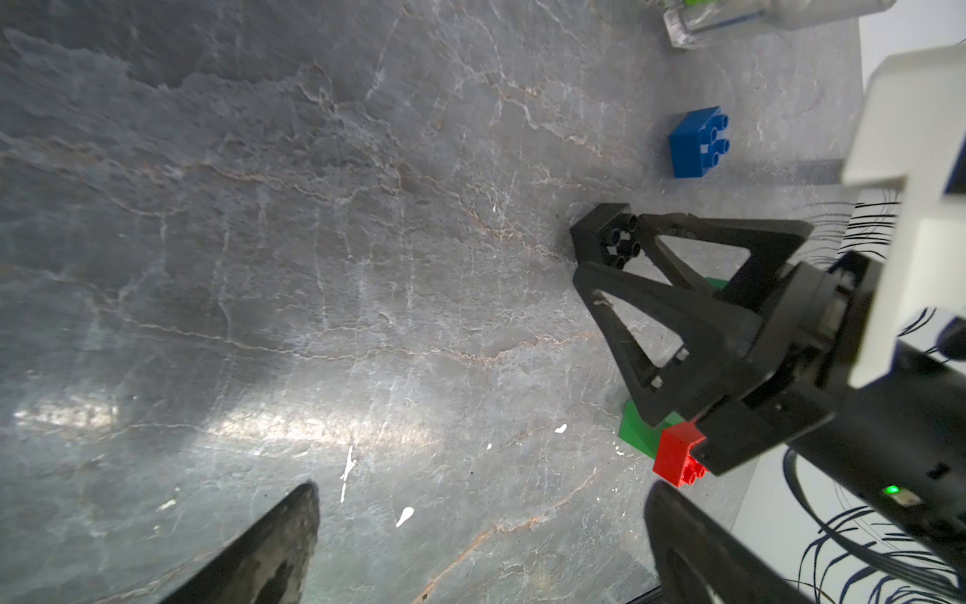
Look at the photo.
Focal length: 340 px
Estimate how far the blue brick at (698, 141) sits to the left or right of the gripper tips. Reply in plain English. Measured sideways from the fingers, the position of the blue brick at (698, 141) is 0.144 m to the right.
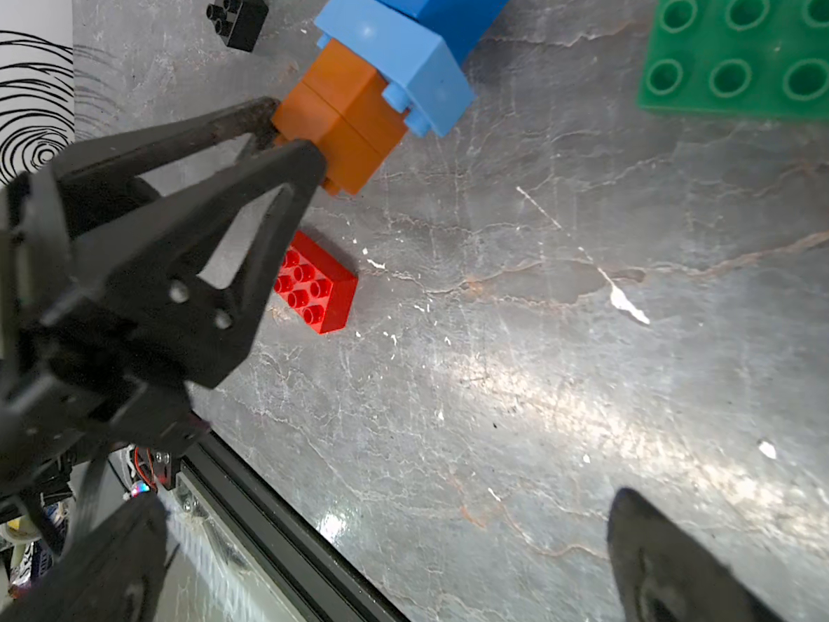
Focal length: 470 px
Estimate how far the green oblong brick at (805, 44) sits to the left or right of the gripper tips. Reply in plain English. Measured sideways from the fingers, the position of the green oblong brick at (805, 44) is 0.105 m to the right.
